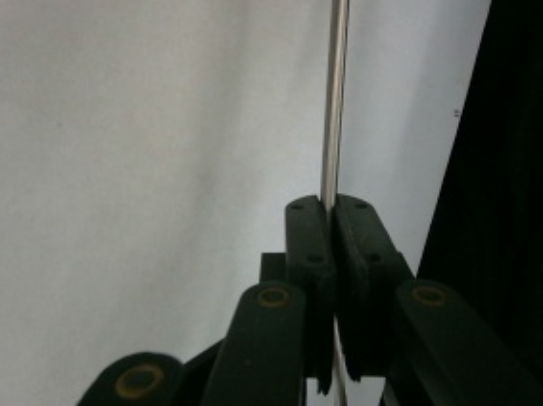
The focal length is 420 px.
Q1. Estimate the camera's range to the spot at column 252, row 267. Answer in millimetres.
A1. Approx. 155 millimeters

Q2. How much farther from the camera is the spot at column 394, row 228 than the chopstick at column 336, row 87? Answer in millimetres.
A2. Approx. 52 millimeters

Q3. Please give distance of the spot at column 321, row 23 from the chopstick at column 336, row 87. Answer in millimetres.
A3. Approx. 66 millimeters

Q4. Find the distance between the spot at column 292, row 198 and the camera. Answer in millimetres.
A4. Approx. 157 millimeters

